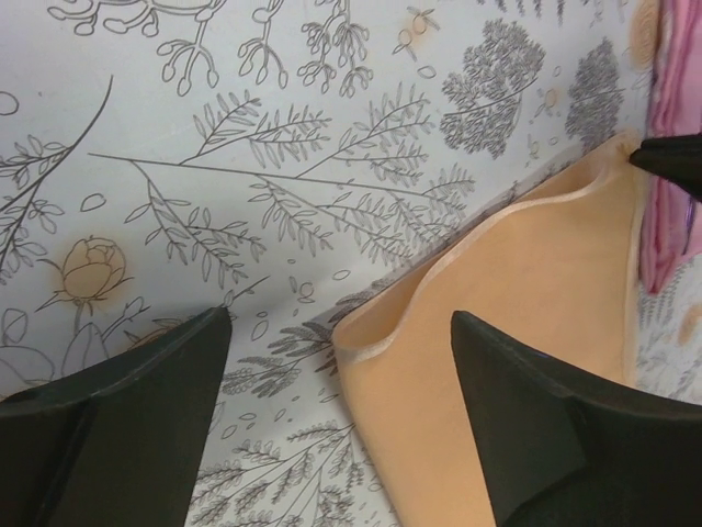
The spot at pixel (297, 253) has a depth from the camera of 16 cm.
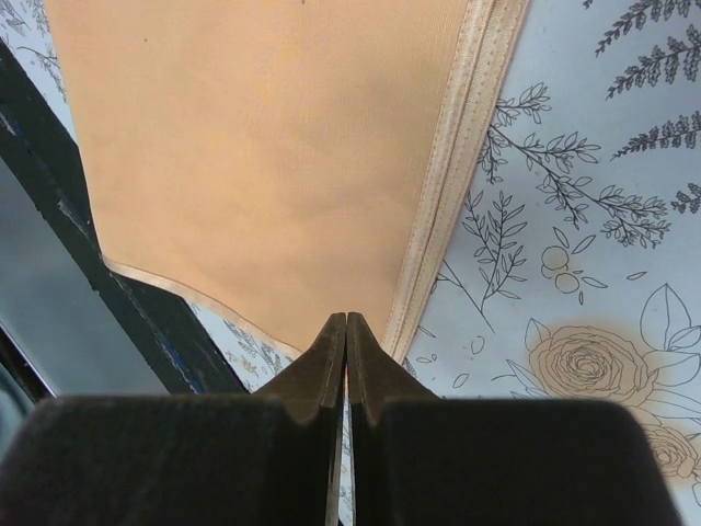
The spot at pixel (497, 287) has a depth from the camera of 17 cm.
